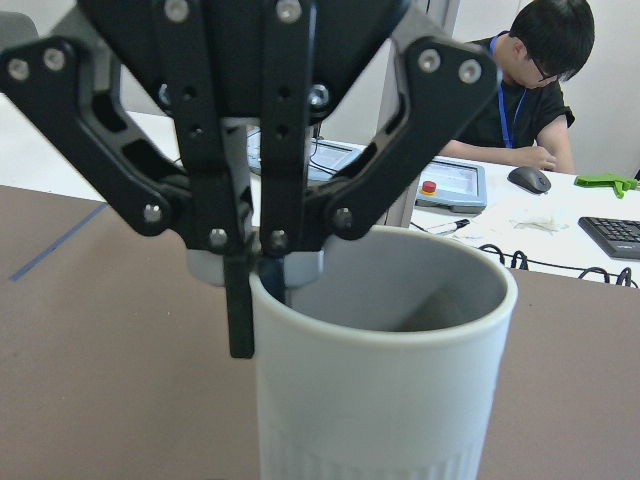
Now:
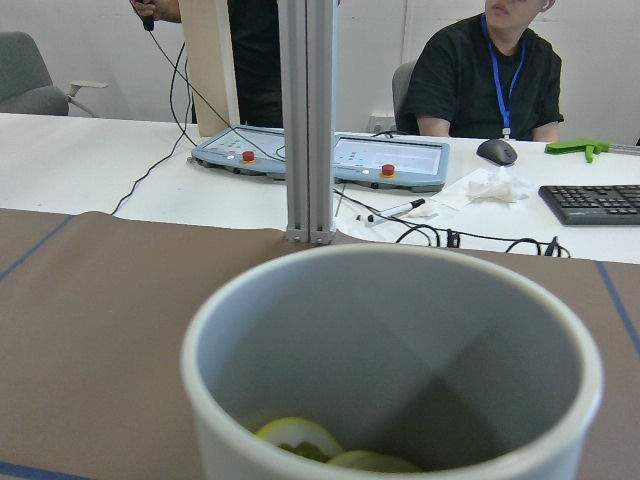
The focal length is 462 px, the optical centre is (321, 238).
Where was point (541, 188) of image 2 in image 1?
[581, 219]
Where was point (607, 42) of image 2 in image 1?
[609, 87]
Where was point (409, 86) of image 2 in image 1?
hidden
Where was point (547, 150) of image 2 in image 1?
[577, 182]
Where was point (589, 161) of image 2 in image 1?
[620, 196]
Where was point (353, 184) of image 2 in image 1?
hidden
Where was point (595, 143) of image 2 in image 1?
[623, 179]
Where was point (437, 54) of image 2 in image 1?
hidden
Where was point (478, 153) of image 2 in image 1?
[509, 178]
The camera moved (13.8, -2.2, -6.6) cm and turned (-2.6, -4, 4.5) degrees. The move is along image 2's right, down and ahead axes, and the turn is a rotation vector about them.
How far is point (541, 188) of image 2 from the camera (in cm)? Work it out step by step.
Match in image 1: (581, 219)
Lens distortion: small
Without the rotation = (581, 219) rotated by (2.6, 4, -4.5) degrees = (623, 174)
Parallax in x = 623 - 541 = 82 px
Pixels from centre = 623 - 321 = 302 px
Depth = (focal length * move right - pixels from centre * move ahead) / parallax = (462 * 13.8 - 302 * (-6.6)) / 82 = (6375.6 - (-1993.2)) / 82 = 8368.8 / 82 = 102.1 cm
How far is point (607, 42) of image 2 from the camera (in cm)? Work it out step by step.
Match in image 1: (609, 87)
Lens distortion: small
Without the rotation = (609, 87) rotated by (2.6, 4, -4.5) degrees = (647, 30)
Parallax in x = 647 - 607 = 40 px
Pixels from centre = 647 - 321 = 326 px
Depth = (focal length * move right - pixels from centre * move ahead) / parallax = (462 * 13.8 - 326 * (-6.6)) / 40 = (6375.6 - (-2151.6)) / 40 = 8527.2 / 40 = 213.2 cm
